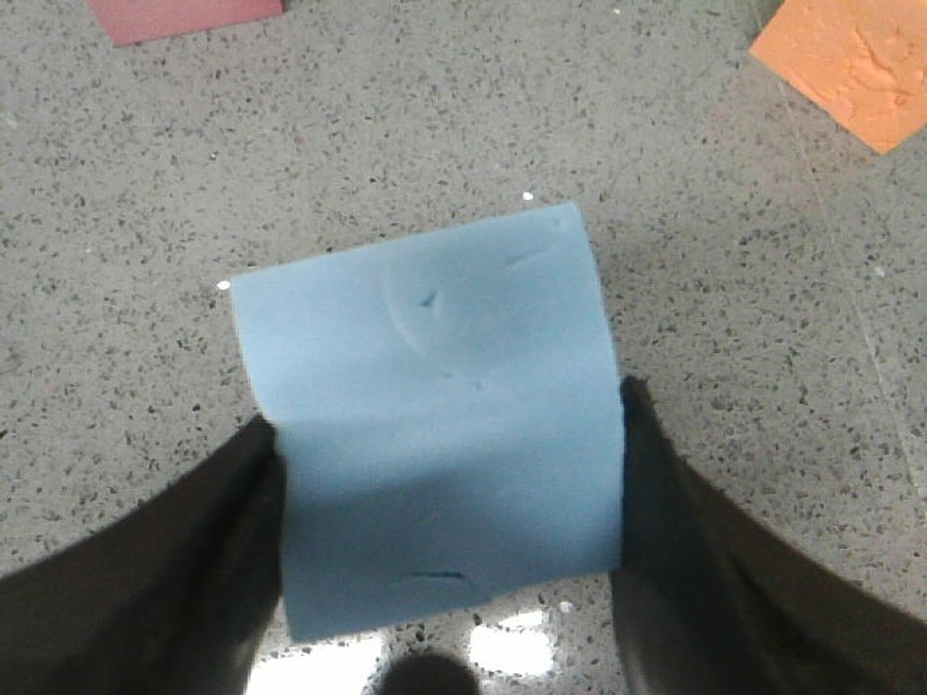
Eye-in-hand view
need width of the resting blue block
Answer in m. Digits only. 0.052
